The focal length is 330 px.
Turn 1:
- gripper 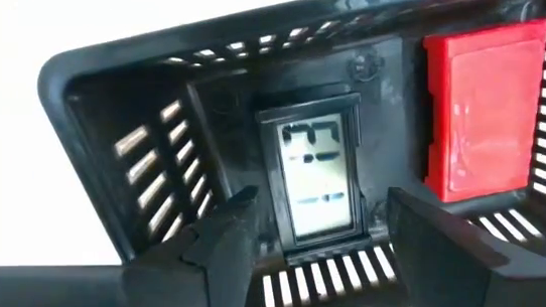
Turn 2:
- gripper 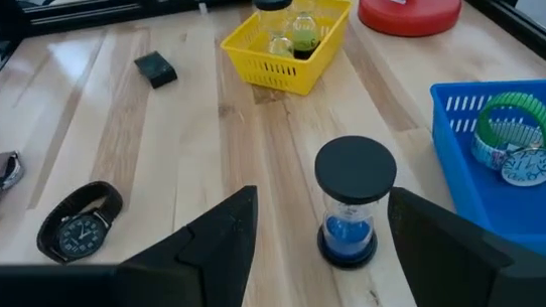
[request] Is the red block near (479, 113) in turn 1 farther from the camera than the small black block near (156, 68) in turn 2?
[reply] no
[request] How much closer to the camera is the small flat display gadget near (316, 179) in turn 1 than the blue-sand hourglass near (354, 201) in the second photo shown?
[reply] 5.4 centimeters
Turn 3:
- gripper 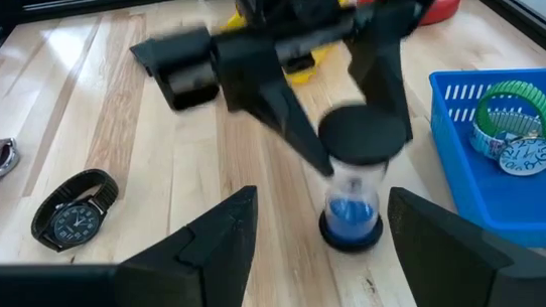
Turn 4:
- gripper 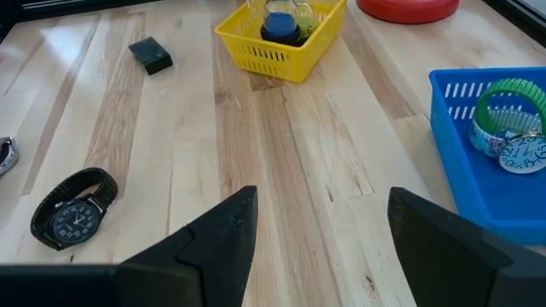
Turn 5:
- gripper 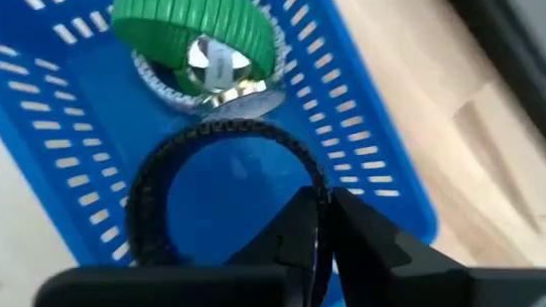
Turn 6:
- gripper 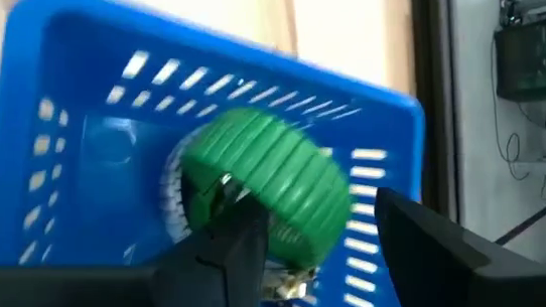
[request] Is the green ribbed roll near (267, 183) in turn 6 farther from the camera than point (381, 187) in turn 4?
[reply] no
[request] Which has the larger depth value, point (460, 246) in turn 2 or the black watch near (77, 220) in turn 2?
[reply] the black watch near (77, 220) in turn 2
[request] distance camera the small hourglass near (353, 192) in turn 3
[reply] 18.5 centimeters
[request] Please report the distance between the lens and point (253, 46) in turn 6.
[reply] 7.4 centimeters
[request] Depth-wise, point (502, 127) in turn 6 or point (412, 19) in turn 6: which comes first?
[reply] point (412, 19) in turn 6
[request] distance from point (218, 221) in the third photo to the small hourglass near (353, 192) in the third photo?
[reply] 12.2 centimeters
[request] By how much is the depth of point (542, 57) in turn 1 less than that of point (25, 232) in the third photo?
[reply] 19.4 centimeters
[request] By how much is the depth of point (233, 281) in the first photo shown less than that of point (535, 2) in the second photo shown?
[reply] 201.7 centimeters
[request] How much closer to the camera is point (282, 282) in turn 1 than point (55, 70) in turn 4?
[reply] 32.1 centimeters
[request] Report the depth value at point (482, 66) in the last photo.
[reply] 201.8 centimeters
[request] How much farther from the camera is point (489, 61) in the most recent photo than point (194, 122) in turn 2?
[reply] 169.3 centimeters
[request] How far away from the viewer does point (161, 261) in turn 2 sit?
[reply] 6.1 centimeters
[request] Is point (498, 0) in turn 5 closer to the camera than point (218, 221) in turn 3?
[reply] no
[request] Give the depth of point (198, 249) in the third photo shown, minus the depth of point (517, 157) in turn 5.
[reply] -13.9 centimeters
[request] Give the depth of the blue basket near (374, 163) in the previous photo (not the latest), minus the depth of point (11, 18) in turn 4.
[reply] -41.6 centimeters
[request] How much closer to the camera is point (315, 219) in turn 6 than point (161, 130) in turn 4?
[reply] 27.8 centimeters
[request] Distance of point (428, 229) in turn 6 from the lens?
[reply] 7.2 centimeters
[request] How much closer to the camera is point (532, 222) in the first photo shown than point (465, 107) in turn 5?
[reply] 6.8 centimeters
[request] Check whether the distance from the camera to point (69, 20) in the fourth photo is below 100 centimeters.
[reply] yes
